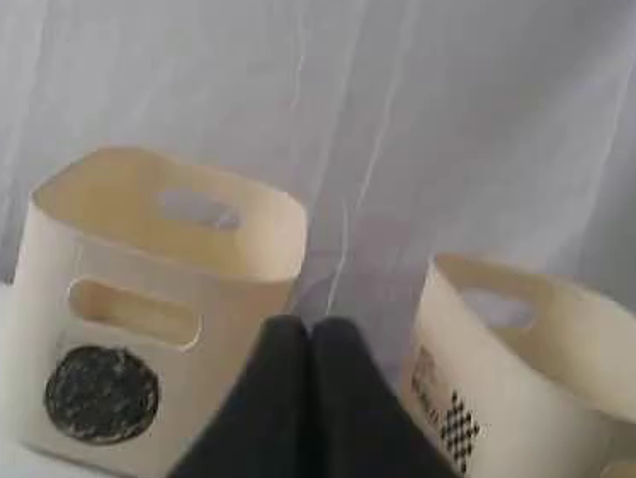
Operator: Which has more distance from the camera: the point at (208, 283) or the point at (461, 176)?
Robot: Depth comparison of the point at (461, 176) and the point at (208, 283): the farther is the point at (461, 176).
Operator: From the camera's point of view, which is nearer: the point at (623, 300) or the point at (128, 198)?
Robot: In this photo, of the point at (623, 300) and the point at (128, 198), the one closer to the camera is the point at (128, 198).
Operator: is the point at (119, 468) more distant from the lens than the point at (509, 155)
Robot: nope
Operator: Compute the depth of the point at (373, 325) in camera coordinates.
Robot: The depth of the point at (373, 325) is 829 mm.
